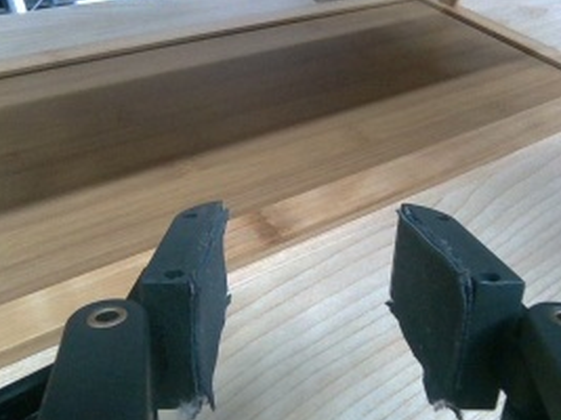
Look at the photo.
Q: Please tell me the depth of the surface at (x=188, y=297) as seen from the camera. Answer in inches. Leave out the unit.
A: 3.0
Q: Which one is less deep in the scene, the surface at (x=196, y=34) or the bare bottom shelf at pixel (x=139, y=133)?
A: bare bottom shelf at pixel (x=139, y=133)
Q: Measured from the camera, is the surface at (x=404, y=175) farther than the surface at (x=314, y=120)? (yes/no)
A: No
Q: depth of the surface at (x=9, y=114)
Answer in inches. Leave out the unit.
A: 10.5
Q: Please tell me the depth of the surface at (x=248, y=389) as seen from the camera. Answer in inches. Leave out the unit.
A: 6.4
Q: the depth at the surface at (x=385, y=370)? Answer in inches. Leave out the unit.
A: 6.7
